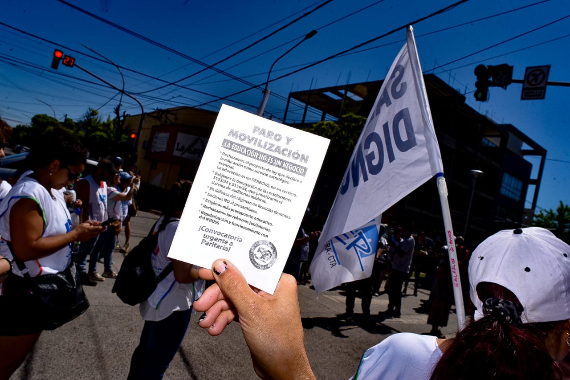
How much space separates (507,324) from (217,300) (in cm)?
74

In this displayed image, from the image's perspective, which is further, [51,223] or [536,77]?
[536,77]

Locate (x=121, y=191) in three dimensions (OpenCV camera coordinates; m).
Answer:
(-3.08, 0.03, 6.80)

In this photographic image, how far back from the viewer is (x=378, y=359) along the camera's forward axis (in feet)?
3.43

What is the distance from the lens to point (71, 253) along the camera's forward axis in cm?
230

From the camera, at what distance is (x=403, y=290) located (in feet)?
39.0

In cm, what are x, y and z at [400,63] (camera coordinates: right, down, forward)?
(82, -90, 256)

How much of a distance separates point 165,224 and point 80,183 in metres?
3.36

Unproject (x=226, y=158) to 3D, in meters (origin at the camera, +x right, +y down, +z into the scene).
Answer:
(-0.16, -0.09, 1.02)

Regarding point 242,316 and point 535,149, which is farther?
point 535,149

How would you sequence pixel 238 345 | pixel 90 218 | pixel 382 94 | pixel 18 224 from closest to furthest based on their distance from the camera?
pixel 18 224
pixel 382 94
pixel 238 345
pixel 90 218

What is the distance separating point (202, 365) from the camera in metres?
3.65

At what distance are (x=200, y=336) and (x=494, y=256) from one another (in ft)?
13.0

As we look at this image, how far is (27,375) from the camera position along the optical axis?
9.55 ft

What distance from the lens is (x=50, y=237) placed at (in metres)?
2.06

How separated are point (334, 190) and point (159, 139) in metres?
16.1

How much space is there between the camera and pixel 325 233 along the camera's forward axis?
253cm

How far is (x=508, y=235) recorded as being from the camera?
44.0 inches

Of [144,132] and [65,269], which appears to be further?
[144,132]

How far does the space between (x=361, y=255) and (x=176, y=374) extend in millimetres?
2177

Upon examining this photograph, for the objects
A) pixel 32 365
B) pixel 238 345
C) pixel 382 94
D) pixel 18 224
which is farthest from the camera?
pixel 238 345

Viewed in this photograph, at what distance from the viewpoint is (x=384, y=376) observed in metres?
1.01

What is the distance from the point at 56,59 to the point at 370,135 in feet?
54.7
